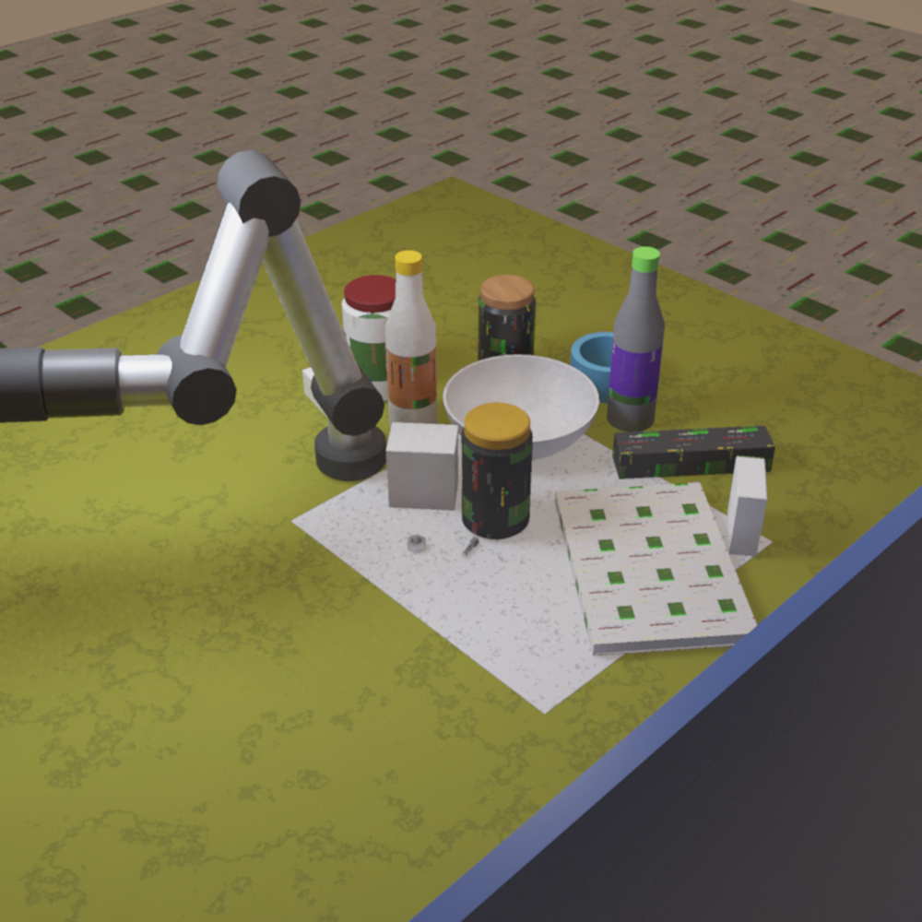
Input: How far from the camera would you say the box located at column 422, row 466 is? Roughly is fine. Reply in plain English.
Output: 1.4 meters or so.
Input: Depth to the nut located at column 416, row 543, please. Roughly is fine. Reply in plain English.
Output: Maybe 1.4 meters.
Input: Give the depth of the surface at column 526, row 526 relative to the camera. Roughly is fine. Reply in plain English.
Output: 1.4 meters from the camera.
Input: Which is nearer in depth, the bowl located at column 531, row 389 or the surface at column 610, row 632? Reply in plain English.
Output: The surface at column 610, row 632 is nearer the lens.
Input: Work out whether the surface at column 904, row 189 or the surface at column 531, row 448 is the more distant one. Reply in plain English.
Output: I'd go with the surface at column 904, row 189.
